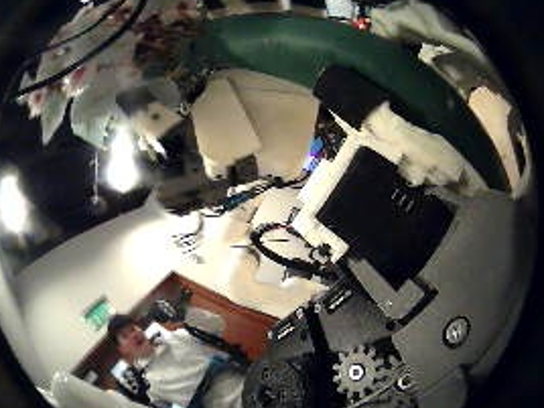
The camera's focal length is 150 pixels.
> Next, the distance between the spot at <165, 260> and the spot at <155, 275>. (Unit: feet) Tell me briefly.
roughly 0.8 feet
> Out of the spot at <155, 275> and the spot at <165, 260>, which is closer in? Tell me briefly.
It looks like the spot at <155, 275> is nearer.
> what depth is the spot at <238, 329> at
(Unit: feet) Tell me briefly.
Maybe 4.1 feet.
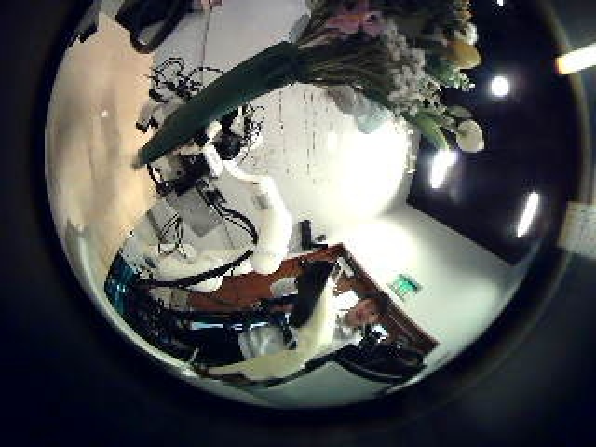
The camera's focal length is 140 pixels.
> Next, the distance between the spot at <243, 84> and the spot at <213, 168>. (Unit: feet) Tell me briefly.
roughly 0.3 feet
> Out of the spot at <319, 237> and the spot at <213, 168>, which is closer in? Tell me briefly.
It looks like the spot at <213, 168> is nearer.
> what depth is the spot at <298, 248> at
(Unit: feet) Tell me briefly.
Maybe 4.8 feet.
